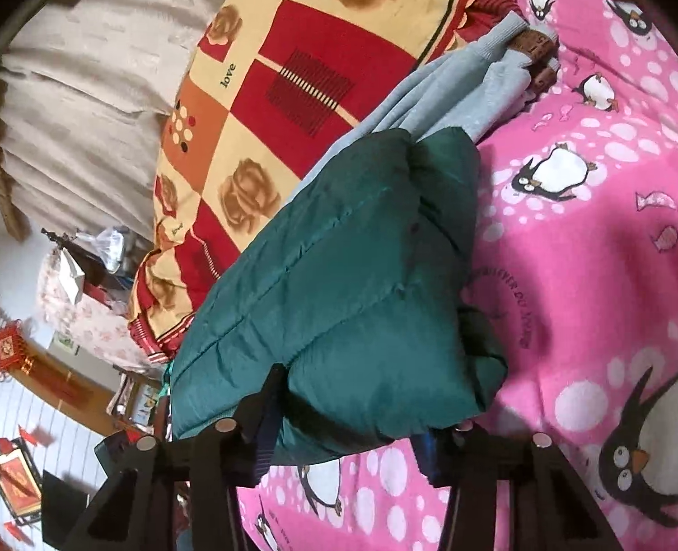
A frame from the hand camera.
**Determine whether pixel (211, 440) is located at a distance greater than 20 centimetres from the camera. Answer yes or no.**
no

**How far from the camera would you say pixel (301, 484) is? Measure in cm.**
14.5

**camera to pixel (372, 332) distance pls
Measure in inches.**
3.3

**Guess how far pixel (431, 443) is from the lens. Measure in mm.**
67

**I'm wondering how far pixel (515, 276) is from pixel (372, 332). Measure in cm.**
7.3

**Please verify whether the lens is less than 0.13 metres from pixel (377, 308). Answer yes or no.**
yes

